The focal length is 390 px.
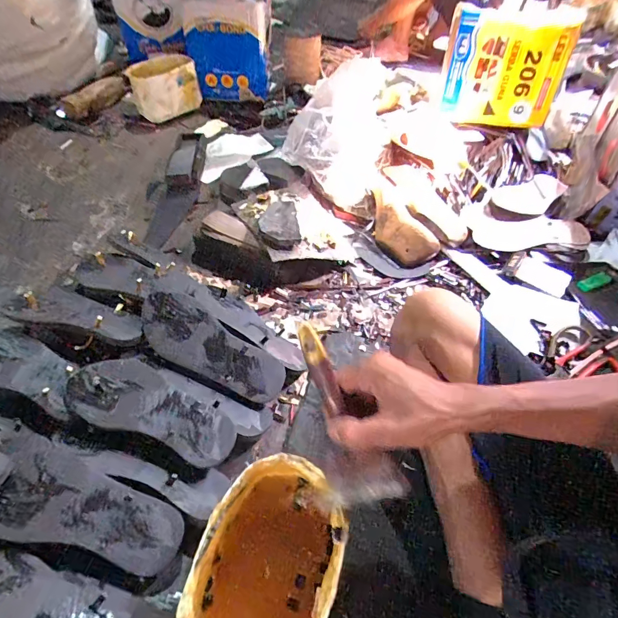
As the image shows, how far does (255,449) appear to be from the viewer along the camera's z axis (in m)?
0.555

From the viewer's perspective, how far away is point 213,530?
381 mm

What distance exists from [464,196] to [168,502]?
2.509 feet

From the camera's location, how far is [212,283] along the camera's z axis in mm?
754

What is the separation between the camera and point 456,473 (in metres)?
0.435

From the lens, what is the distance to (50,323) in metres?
0.588

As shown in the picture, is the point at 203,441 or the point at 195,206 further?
the point at 195,206

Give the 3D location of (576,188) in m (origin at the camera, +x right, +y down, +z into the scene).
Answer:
(0.615, -0.278, 0.894)

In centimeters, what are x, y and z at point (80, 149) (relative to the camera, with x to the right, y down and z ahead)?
(-65.5, -45.7, 111.0)

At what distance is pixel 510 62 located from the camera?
0.851m

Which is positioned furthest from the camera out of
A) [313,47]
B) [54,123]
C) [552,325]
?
[313,47]

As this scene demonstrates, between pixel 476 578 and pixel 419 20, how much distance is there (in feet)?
5.864

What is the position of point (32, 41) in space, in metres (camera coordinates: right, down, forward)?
(-0.777, -0.751, 1.085)

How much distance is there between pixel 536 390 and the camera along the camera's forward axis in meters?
0.370

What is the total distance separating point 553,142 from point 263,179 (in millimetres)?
763

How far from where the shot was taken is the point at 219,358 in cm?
57.6

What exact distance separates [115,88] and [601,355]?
1.434 m

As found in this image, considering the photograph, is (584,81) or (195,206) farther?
(584,81)

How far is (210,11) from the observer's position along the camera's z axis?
3.718 feet

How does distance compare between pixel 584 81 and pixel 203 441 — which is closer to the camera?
pixel 203 441

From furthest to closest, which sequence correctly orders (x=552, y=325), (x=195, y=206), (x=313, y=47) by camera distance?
(x=313, y=47) > (x=195, y=206) > (x=552, y=325)

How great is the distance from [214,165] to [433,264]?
2.087ft
